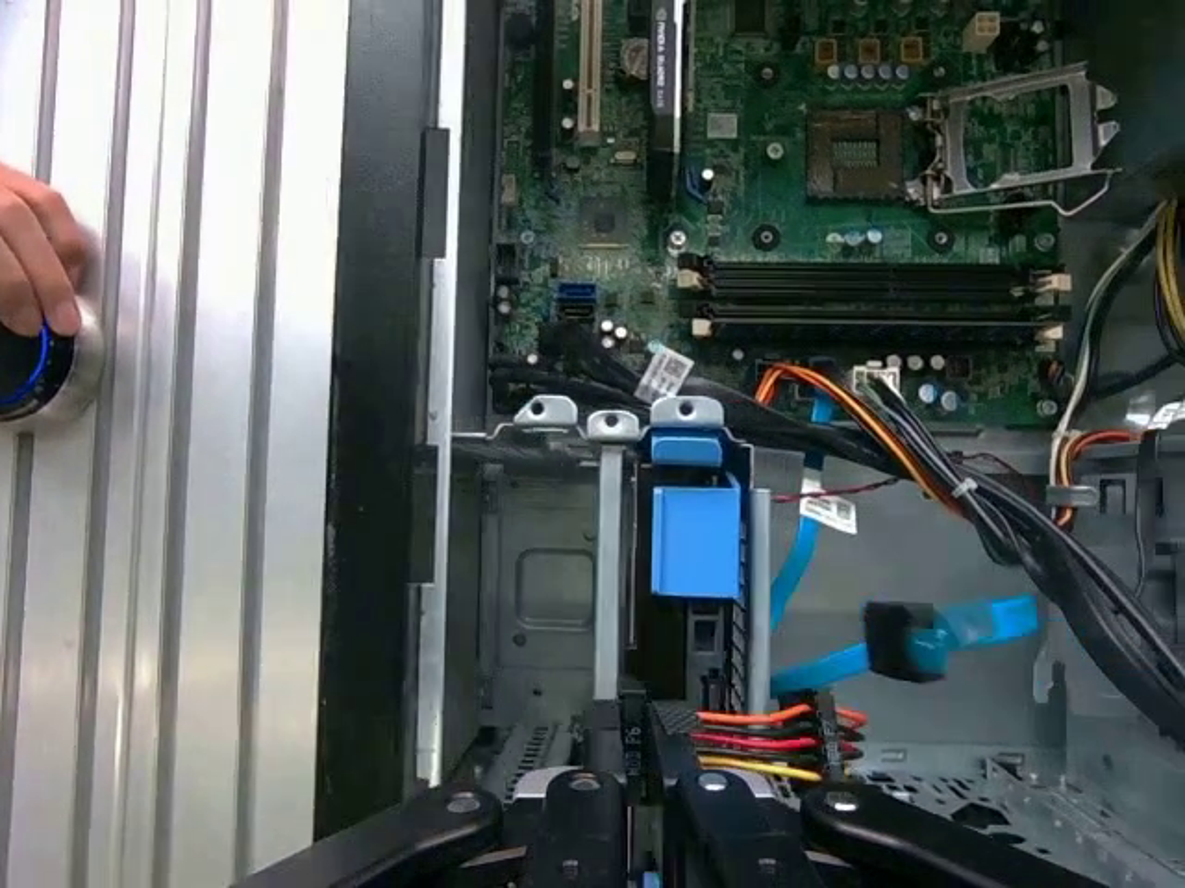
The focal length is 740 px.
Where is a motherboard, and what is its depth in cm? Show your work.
Position in the image: (723, 195)
Opposite edges: (497, 213), (1058, 213)
Apparent span = 1058 - 497 = 561 px
Actual span ≈ 24.2 cm
Depth = focal length * actual span / apparent span = 740 * 24.2 / 561 = 31.9 cm
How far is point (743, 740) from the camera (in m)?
0.164
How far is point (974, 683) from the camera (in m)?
0.321
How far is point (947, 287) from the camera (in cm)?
30.6
